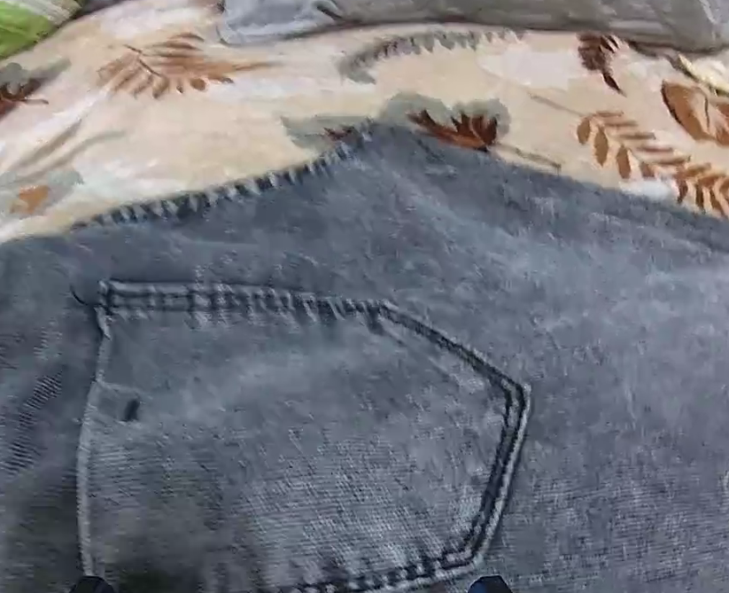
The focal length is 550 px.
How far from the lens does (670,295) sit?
0.211 meters

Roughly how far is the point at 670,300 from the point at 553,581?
0.455 ft

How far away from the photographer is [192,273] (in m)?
0.176

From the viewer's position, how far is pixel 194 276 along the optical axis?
0.175 m

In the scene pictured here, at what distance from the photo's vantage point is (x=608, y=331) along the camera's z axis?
18.8 cm

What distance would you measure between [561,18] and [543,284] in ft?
1.414

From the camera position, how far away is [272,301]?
17.8cm

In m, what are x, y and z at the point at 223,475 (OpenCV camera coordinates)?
(-0.034, 0.043, 0.124)

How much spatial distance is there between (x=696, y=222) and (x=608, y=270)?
0.091 meters

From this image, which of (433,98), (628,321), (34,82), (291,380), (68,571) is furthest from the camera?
(34,82)

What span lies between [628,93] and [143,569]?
0.495m

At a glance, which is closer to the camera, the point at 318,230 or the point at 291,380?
the point at 291,380

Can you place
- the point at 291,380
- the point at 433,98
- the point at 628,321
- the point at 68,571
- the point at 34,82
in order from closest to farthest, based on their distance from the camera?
the point at 68,571, the point at 291,380, the point at 628,321, the point at 433,98, the point at 34,82

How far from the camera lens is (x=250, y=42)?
0.442 meters

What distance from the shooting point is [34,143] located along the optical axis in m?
0.325

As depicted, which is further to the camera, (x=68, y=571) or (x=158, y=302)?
(x=158, y=302)

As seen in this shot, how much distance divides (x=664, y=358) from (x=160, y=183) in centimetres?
24.5

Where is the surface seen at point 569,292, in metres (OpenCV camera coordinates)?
(0.078, -0.005, 0.200)

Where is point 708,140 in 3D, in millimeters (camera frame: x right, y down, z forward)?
(291, -152, 386)

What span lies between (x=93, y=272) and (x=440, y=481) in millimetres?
128

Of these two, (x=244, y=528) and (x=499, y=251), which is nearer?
(x=244, y=528)

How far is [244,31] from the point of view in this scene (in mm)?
449

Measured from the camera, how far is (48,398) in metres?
0.132
